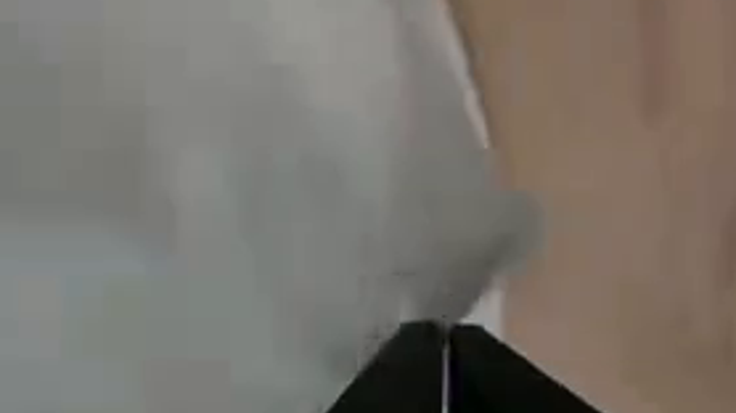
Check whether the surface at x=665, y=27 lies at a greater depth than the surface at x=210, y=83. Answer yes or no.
Yes.
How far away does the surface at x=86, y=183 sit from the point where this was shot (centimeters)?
12.7 cm.
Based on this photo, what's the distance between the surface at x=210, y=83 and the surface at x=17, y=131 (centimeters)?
2.9 cm.
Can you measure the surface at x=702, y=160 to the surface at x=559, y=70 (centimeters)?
6.0 cm.
